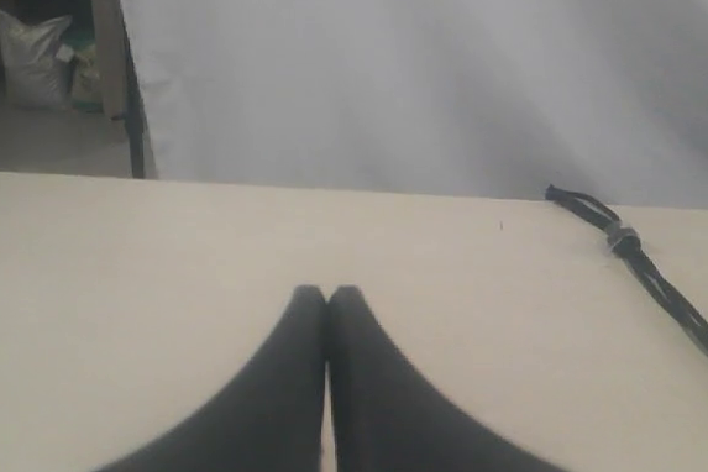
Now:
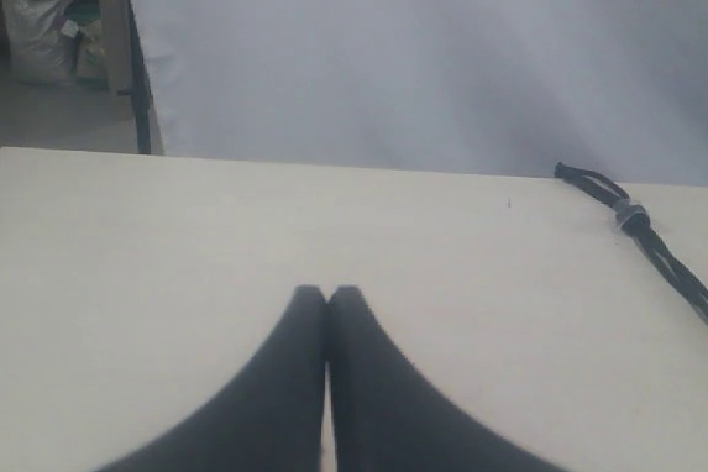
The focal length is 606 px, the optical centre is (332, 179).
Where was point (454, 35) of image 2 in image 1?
[445, 60]
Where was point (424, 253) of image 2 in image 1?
[417, 276]
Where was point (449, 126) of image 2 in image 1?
[441, 150]
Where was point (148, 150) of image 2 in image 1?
[142, 173]
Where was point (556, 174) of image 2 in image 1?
[547, 197]
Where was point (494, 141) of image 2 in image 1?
[486, 164]
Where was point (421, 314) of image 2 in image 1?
[414, 337]
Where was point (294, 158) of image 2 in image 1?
[288, 182]
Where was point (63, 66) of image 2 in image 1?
[58, 90]
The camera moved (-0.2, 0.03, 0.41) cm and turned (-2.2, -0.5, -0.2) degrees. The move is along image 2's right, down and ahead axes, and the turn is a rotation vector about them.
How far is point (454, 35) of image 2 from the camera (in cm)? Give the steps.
In image 1: (445, 60)
Lens distortion: small
Without the rotation = (445, 60) rotated by (2.2, 0.5, 0.2) degrees = (452, 36)
Disparity in x = 452 - 454 = -2 px, too small to triangulate
Estimated depth: about 75.8 cm
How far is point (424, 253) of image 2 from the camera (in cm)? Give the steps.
In image 1: (417, 276)
Lens distortion: small
Without the rotation = (417, 276) rotated by (2.2, 0.5, 0.2) degrees = (422, 253)
Disparity in x = 422 - 424 = -2 px, too small to triangulate
Estimated depth: about 56.5 cm
